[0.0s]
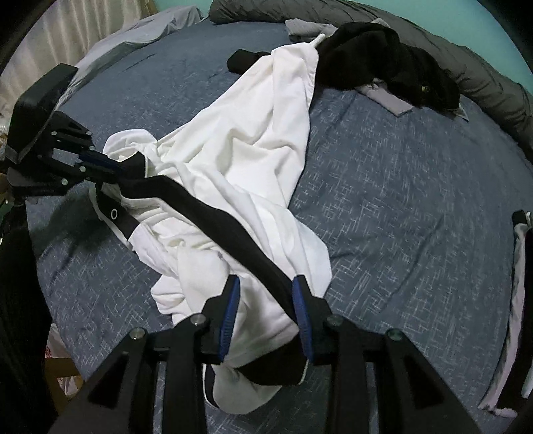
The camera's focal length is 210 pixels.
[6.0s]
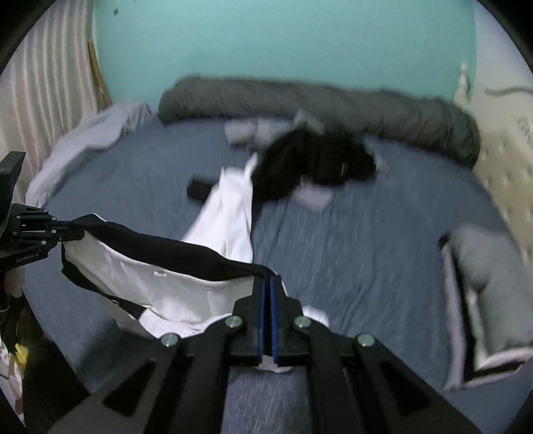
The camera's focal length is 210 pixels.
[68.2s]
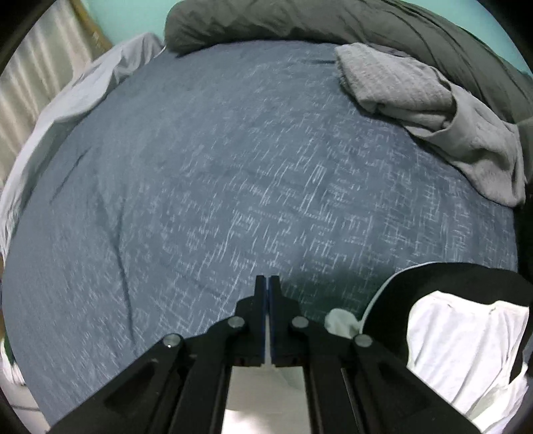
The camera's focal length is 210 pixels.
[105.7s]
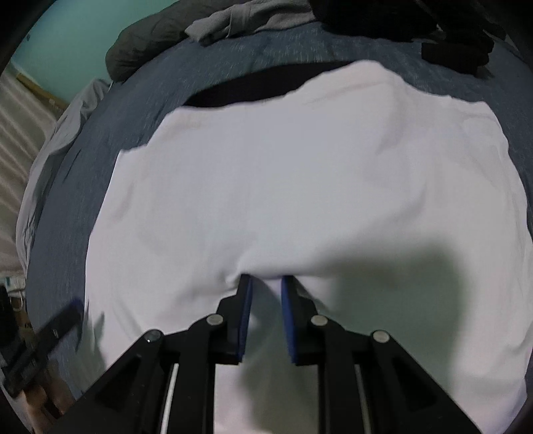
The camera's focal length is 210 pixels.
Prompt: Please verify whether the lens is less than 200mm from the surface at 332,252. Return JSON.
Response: {"value": true}

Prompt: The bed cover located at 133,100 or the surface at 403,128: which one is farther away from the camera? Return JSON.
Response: {"value": "bed cover located at 133,100"}

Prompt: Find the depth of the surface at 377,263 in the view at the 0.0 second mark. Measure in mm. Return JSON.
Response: {"value_mm": 176}

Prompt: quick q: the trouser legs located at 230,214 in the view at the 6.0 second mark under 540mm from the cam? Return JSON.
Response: {"value": true}

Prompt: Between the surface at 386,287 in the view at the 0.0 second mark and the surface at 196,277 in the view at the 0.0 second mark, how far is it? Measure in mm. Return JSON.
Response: {"value_mm": 169}

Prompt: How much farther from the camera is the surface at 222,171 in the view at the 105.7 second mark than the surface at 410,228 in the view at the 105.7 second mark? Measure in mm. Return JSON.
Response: {"value_mm": 55}

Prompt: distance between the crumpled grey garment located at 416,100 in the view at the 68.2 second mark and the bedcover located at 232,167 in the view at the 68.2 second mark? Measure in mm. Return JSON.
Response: {"value_mm": 217}

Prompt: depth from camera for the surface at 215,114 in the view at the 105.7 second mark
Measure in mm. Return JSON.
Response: {"value_mm": 169}

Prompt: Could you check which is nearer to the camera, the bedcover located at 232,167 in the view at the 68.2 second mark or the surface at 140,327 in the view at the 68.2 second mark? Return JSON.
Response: {"value": "surface at 140,327 in the view at the 68.2 second mark"}

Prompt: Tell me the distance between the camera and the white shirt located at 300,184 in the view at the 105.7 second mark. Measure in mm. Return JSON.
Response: {"value_mm": 124}

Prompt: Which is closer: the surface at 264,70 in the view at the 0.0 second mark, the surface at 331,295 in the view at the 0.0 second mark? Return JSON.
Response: {"value": "surface at 331,295 in the view at the 0.0 second mark"}

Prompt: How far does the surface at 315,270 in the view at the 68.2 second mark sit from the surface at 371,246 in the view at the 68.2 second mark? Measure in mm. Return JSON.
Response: {"value_mm": 49}

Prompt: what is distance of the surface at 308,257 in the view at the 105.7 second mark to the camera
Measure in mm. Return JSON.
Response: {"value_mm": 108}

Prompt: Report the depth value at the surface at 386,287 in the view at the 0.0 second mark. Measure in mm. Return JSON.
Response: {"value_mm": 166}

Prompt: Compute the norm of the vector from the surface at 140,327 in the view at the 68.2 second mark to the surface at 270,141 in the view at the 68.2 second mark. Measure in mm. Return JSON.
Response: {"value_mm": 223}

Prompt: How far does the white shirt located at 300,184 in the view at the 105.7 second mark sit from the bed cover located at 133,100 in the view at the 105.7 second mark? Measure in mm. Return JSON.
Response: {"value_mm": 546}

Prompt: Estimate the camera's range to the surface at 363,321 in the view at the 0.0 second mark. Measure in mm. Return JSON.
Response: {"value_mm": 153}

